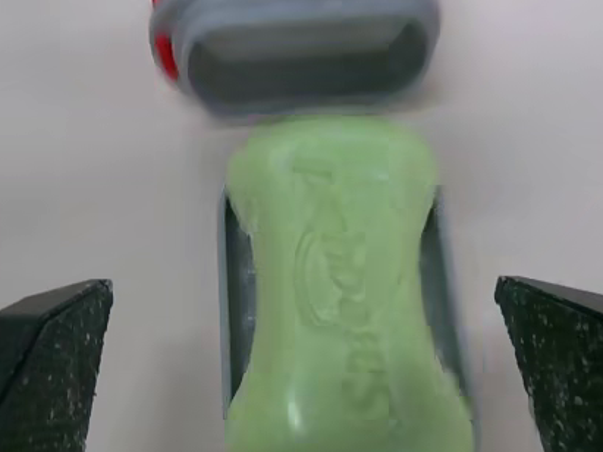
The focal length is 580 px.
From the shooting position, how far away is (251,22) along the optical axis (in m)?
0.140

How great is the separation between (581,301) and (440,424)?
36mm

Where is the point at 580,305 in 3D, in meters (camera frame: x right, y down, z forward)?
(0.038, 0.011, 0.082)

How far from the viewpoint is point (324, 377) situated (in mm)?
103

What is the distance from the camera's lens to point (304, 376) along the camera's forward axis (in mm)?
103

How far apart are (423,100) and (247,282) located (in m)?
0.076

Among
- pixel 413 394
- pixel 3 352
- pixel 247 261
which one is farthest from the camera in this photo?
pixel 247 261

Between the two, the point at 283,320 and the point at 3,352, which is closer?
the point at 3,352

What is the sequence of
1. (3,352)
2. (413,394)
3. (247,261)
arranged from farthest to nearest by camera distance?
(247,261) > (413,394) > (3,352)

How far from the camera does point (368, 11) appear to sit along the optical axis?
141 mm

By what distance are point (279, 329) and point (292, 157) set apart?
0.038 metres

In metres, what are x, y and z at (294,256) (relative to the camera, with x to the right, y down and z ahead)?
(-0.002, 0.006, 0.115)

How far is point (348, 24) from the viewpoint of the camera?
14.3 cm

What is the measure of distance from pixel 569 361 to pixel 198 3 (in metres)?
0.110

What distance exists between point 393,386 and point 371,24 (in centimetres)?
8.8

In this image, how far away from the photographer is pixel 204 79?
15.2 cm

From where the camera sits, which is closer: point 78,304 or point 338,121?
point 78,304

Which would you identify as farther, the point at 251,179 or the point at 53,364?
the point at 251,179

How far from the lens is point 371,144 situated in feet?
0.417

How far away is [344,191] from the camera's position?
0.121 meters

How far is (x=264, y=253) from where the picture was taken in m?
0.120

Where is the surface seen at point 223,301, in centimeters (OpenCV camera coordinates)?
(-1.9, 1.9, 14.0)

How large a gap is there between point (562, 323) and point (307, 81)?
98 mm
